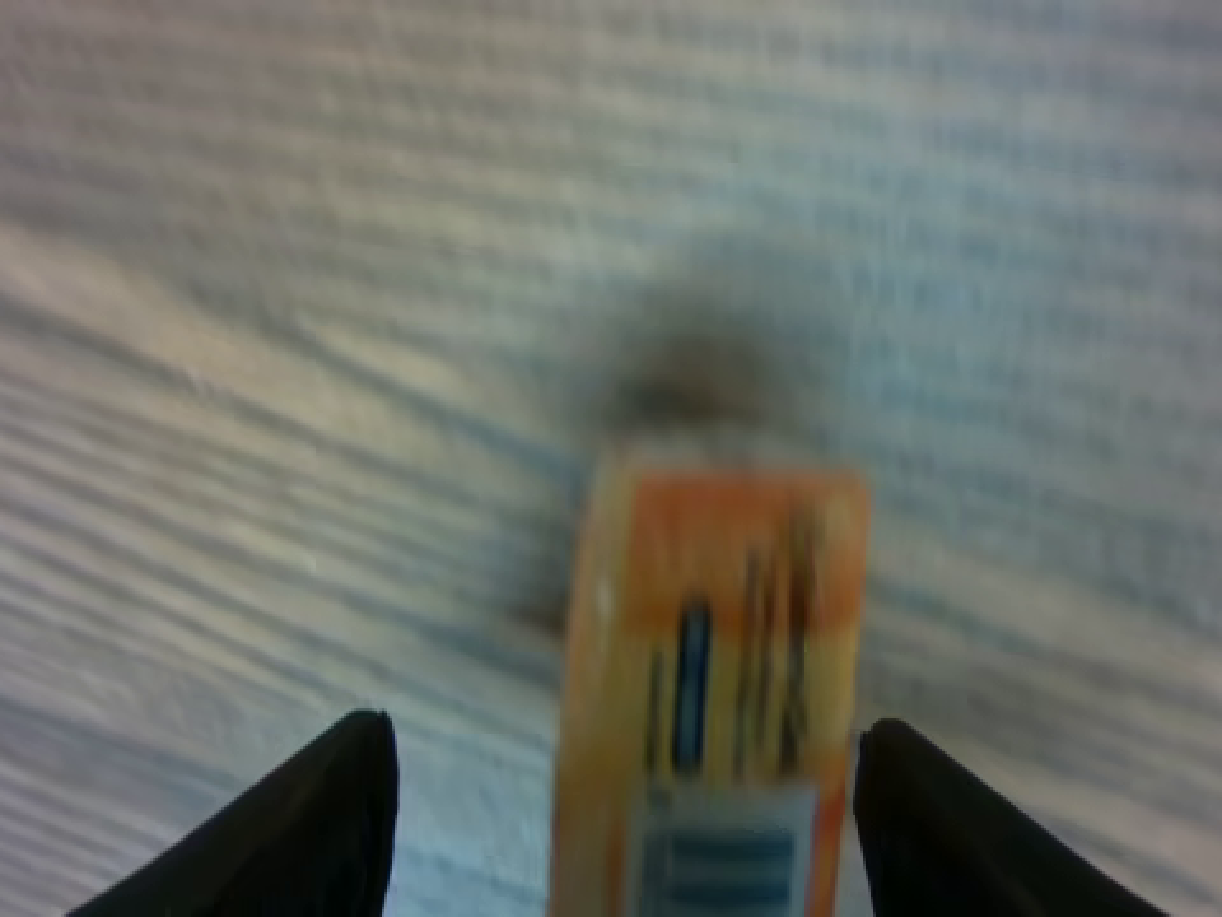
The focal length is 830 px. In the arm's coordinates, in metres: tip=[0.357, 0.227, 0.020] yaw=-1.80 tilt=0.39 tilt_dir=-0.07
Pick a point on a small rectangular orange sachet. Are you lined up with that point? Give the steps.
Small rectangular orange sachet: at (724, 548)
Where the gripper would land: (632, 758)
Offset right in the picture ≈ 0.009 m
Offset up in the picture ≈ 0.028 m
Picture right, in the arm's axes = (cos(yaw), sin(yaw)) = (cos(-1.80), sin(-1.80)) = (-0.227, -0.974)
Picture up, in the arm's axes = (-sin(yaw), cos(yaw)) = (0.974, -0.227)
Move = offset right × picture right + offset up × picture up = 0.009 × (-0.227, -0.974) + 0.028 × (0.974, -0.227) = (0.025, -0.015) m
Goal = tip + move = (0.357, 0.227) + (0.025, -0.015) = (0.382, 0.212) m
Distance to move = √(0.025² + (-0.015)²) = 0.029 m
Lined up (within 0.02 m)? 0.029 ≥ 0.02, so no
